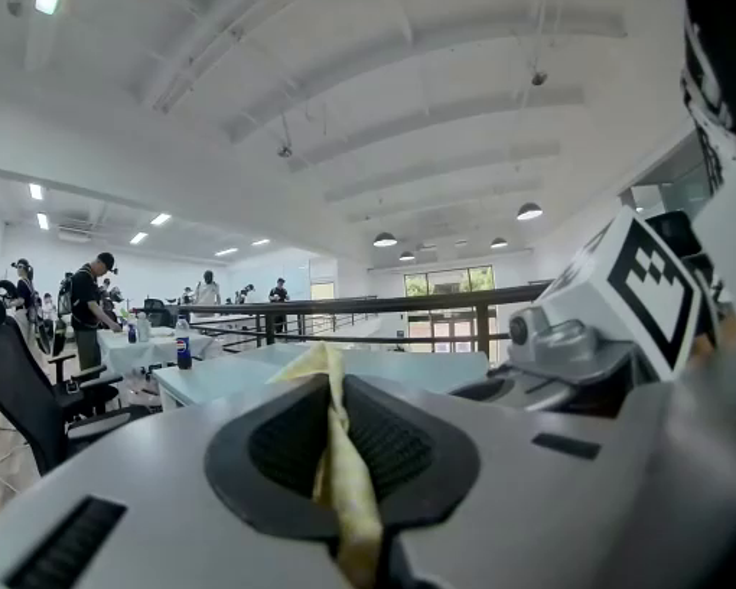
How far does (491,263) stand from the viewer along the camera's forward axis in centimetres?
602.3

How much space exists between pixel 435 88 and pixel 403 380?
350.5cm

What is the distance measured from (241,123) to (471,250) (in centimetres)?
626.5

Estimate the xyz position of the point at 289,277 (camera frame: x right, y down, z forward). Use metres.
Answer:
(-2.032, -0.410, 5.338)

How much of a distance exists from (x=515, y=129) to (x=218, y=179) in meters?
5.01

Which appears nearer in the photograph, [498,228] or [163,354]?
[163,354]

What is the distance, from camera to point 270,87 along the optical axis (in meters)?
1.74

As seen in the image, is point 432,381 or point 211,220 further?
point 211,220

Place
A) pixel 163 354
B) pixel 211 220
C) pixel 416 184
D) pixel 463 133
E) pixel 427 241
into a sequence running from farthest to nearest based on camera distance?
pixel 427 241 → pixel 416 184 → pixel 463 133 → pixel 211 220 → pixel 163 354

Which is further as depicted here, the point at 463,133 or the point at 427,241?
the point at 427,241

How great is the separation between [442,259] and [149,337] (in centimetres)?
650.6

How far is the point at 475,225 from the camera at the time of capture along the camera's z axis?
5806mm

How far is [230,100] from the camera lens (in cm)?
172.0

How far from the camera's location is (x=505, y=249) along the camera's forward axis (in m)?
5.89

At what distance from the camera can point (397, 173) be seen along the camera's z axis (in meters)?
4.21

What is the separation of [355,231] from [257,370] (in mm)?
5626

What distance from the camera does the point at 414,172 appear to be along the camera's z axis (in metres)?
4.13

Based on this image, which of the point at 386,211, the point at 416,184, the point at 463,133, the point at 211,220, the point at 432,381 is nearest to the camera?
the point at 432,381

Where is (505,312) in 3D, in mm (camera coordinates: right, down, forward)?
(4440, 650, 6608)

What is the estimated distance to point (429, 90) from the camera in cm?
222.3

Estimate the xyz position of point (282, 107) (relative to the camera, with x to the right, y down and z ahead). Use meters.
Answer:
(-1.059, -2.465, 2.079)

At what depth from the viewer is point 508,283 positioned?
587.7cm

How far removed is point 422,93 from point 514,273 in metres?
5.46
